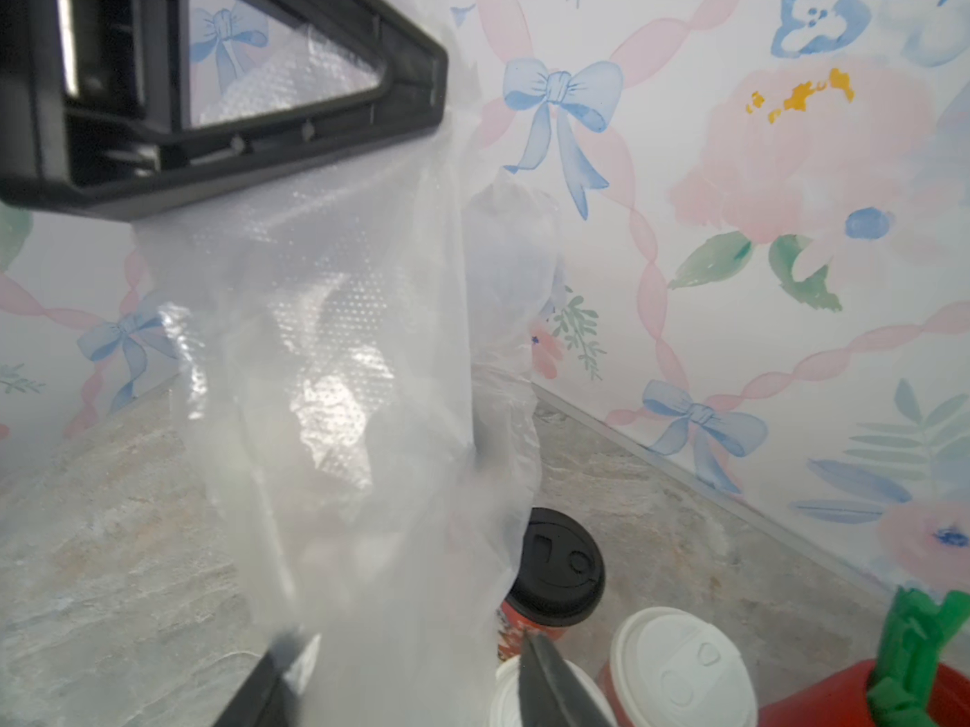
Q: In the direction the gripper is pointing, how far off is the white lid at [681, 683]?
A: Something like 5.3 inches.
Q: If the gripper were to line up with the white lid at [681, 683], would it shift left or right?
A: Right!
